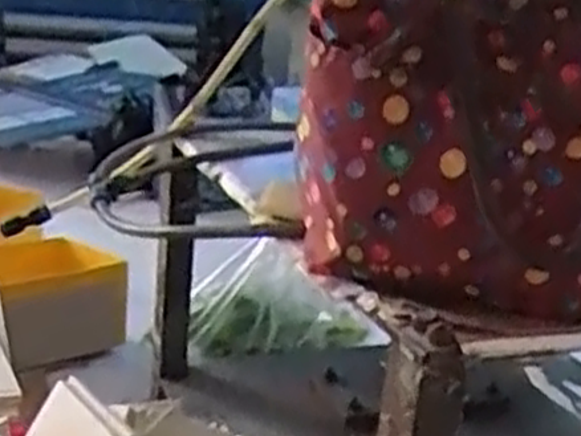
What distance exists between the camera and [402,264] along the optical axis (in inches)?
23.25

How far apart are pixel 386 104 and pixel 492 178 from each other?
0.074 metres

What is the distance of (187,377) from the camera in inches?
42.87

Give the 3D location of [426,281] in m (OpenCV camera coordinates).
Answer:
(0.082, 0.038, 0.597)

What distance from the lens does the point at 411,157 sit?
571 millimetres

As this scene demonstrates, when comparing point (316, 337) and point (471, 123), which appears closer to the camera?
point (471, 123)

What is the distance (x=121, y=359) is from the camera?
1286 millimetres

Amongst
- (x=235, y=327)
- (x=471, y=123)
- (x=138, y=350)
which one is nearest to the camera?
(x=471, y=123)

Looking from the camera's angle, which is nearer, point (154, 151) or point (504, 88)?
point (504, 88)

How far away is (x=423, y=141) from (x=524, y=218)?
73 mm

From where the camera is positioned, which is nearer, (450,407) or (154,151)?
(450,407)

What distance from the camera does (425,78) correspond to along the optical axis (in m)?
0.574

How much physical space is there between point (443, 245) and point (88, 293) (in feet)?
2.431

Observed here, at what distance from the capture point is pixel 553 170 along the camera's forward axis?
0.562 meters

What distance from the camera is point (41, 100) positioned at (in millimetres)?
2255

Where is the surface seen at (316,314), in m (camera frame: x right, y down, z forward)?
(0.031, 0.117, 1.208)

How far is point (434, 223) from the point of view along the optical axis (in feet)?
1.901

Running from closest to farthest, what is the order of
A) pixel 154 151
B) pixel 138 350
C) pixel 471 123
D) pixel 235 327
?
1. pixel 471 123
2. pixel 154 151
3. pixel 235 327
4. pixel 138 350

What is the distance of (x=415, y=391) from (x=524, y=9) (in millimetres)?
234

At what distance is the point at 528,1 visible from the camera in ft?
1.922

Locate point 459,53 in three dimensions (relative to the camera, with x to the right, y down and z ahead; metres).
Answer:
(0.099, -0.097, 0.581)

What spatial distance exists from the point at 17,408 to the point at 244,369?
0.451m

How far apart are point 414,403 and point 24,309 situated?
76.3 centimetres
